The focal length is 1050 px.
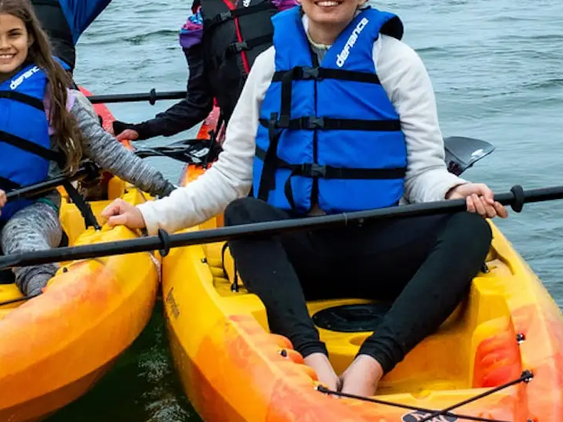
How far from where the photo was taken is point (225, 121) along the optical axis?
5.47 metres

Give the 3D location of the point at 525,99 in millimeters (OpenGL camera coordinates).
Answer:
(2074, 954, -8957)

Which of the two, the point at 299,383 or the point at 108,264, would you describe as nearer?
the point at 299,383

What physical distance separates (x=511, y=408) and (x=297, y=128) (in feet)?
3.98

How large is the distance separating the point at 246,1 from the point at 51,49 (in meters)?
1.17

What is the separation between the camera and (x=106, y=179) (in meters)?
5.17

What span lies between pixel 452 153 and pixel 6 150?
82.8 inches

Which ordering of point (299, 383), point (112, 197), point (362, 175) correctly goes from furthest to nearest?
point (112, 197), point (362, 175), point (299, 383)

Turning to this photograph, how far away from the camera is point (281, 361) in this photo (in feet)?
10.1

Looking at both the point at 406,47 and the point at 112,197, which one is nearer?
the point at 406,47

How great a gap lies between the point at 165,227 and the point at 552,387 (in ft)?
4.63

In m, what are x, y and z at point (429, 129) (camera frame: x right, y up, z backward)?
(0.50, 0.27, -3.54)

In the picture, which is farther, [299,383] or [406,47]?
[406,47]

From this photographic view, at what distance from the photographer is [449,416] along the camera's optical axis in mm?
2797

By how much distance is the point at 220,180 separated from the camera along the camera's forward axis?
12.3 ft

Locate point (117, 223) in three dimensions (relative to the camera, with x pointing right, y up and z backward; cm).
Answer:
(-55, -4, -347)

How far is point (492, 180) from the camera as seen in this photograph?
6.92 metres

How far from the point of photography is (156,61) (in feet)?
37.2

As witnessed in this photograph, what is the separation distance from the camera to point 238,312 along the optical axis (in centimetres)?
338

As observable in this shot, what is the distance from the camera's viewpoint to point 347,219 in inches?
131

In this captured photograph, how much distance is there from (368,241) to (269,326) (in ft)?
1.45

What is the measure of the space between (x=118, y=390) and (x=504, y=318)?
65.4 inches

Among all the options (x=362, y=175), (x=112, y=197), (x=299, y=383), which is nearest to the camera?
(x=299, y=383)
